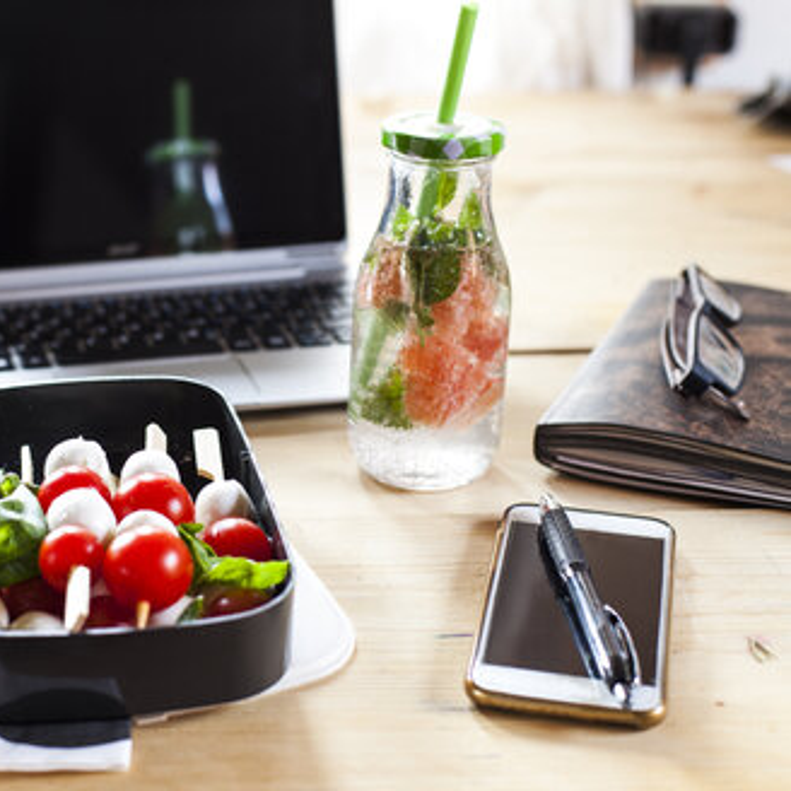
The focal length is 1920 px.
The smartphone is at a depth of 0.791 m.
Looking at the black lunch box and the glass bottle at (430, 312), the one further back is the glass bottle.
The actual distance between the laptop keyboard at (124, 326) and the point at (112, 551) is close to 0.368 m.
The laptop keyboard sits 1.100 m from the camera.
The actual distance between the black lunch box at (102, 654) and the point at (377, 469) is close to 0.255 m.
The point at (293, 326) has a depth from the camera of 1.096 m.
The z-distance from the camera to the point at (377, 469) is 0.938 m.
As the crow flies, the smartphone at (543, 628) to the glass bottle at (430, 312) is 0.167 m.
